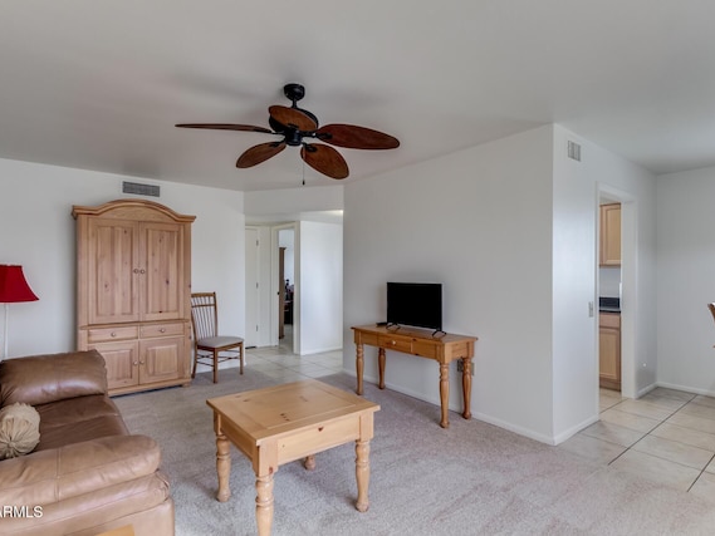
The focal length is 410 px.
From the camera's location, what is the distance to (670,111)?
2.83 metres

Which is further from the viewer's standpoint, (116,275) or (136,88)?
(116,275)

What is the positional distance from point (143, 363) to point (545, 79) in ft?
14.5

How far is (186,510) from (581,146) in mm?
3819

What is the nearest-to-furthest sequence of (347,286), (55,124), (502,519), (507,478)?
1. (502,519)
2. (507,478)
3. (55,124)
4. (347,286)

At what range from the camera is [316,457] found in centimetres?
283

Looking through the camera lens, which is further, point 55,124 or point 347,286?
point 347,286

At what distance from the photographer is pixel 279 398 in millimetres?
2478

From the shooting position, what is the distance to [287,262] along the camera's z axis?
408 inches

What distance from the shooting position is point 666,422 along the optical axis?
3.54 meters

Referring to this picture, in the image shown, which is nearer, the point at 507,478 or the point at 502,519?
the point at 502,519

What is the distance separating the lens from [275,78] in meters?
2.33

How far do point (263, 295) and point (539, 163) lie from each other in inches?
198

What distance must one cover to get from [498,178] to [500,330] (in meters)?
1.28

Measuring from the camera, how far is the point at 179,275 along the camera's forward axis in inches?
180

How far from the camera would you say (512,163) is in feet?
10.9

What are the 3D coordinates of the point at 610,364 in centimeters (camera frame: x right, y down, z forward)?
(278, 106, 448)

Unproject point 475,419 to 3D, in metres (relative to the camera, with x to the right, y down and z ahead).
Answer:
(1.03, 1.33, 3.54)

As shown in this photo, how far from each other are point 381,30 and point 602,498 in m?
2.78

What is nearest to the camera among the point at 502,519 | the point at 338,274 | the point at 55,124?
the point at 502,519

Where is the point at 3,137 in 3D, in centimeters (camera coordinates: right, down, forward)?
(-298, -110, 339)

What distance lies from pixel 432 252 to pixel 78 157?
3.62 metres

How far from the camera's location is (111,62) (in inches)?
85.5
